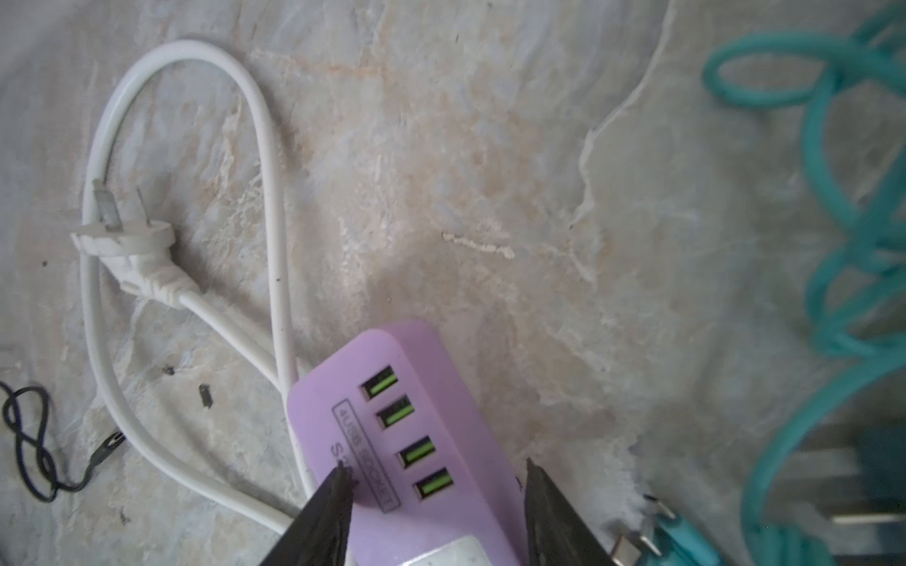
Operator: Stretching a string straight from the camera to each, which of the plug at pixel [130, 246] or the power strip at pixel [382, 411] needs less string? Format: JSON
Robot: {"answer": "the power strip"}
Operator: Suppose the plug at pixel [130, 246] stays put and the power strip at pixel [382, 411] is blown toward it. Would the power strip at pixel [382, 411] drift to the right in the photo? Format: JSON
Robot: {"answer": "no"}
Operator: Reading the photo as a north-up map, which of the power strip at pixel [382, 411] or the plug at pixel [130, 246] would you reach first when walking in from its southern edge? Format: JSON
Robot: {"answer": "the power strip"}
Operator: If this photo were printed on thin paper and viewed through the back against a light, would the power strip at pixel [382, 411] appear to the left or right of the plug at pixel [130, 246]? Format: JSON
Robot: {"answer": "left"}
